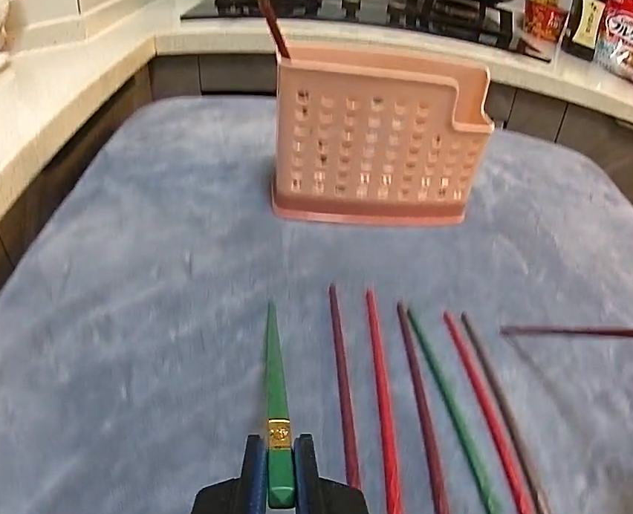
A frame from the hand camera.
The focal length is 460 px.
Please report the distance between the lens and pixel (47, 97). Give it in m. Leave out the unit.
0.496
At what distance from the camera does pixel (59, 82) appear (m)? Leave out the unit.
0.538
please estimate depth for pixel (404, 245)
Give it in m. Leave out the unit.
0.398
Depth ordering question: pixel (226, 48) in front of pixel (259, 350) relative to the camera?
No
